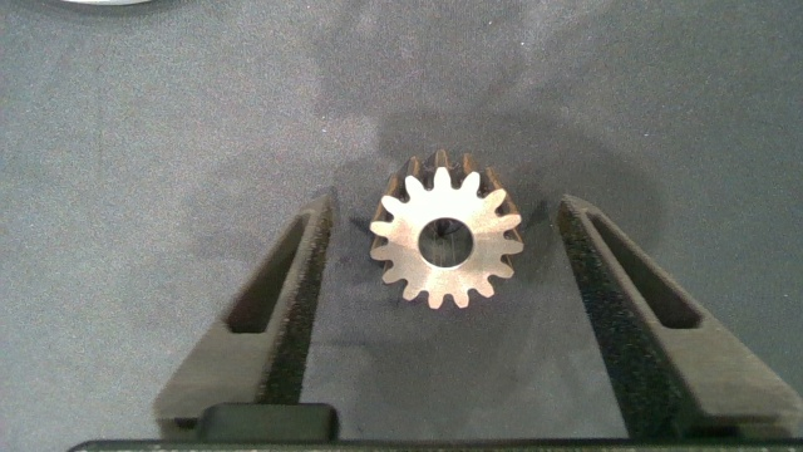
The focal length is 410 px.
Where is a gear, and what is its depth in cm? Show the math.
Pixel: (444, 207)
Edges: (381, 203), (506, 256)
Apparent size = √((506 − 381)² + (256 − 203)²) = 136 px
Real size ≈ 3.7 cm
Distance = focal length × real size / apparent size = 410 × 3.7 / 136 = 11.2 cm
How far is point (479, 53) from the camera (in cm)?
11.6
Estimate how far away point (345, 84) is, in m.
0.122
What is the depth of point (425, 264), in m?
0.114
